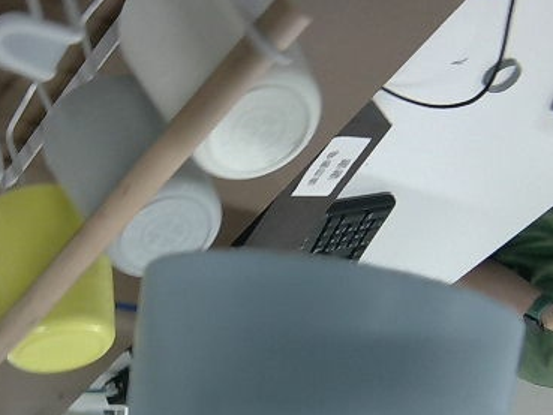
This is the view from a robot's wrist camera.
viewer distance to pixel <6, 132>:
0.429 m
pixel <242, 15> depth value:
0.230 m
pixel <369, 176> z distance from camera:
0.856 m
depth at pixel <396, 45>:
0.530 m
